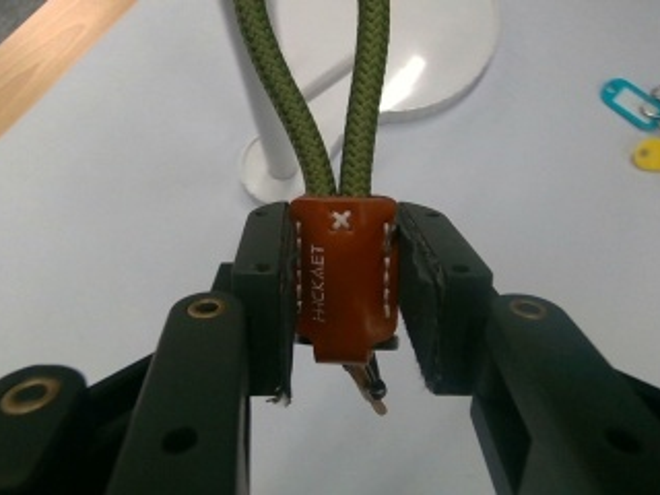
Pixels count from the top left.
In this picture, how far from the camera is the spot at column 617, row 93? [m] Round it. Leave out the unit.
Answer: 0.33
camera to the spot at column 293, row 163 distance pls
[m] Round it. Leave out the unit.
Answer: 0.29
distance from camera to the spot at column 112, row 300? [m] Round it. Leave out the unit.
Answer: 0.29
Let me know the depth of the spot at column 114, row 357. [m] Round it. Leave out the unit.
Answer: 0.28
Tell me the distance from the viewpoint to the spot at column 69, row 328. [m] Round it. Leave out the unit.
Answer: 0.29
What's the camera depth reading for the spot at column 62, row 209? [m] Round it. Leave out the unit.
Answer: 0.30
